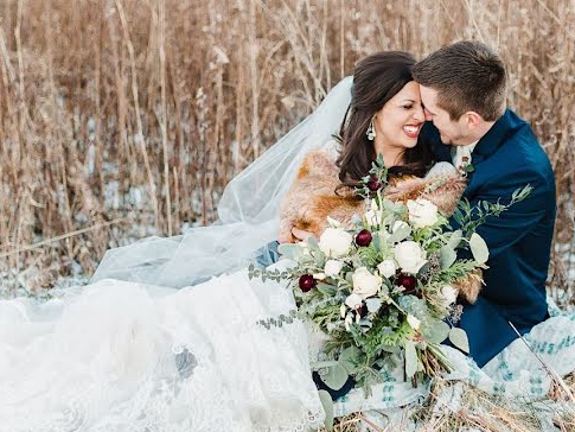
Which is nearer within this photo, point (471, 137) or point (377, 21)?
point (471, 137)

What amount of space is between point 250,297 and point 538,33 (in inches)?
77.1

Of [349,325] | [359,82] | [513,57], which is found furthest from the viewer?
[513,57]

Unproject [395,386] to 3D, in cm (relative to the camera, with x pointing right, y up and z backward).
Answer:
(28, -44, -261)

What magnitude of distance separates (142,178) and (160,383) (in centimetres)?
163

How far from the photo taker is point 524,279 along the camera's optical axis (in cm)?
273

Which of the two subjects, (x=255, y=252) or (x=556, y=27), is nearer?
(x=255, y=252)

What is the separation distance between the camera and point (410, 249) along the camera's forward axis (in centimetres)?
233

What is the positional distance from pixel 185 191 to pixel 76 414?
1590 mm

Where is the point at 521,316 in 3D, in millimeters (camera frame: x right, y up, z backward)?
(651, -279, -2778)

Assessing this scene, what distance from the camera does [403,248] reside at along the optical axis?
233cm

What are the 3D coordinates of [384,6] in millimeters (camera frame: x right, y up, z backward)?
(411, 883, -4147)

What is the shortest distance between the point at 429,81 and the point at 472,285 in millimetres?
555

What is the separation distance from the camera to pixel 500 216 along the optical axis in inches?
103

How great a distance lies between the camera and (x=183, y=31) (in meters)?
4.04

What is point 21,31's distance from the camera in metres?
4.03

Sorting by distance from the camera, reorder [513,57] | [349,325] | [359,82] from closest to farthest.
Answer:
[349,325] → [359,82] → [513,57]

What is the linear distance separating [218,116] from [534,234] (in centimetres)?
138

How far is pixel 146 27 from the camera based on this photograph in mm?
4133

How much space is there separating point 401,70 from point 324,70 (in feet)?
4.17

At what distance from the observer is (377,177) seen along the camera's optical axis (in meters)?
2.49

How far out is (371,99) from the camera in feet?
9.18

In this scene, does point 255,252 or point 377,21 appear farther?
point 377,21
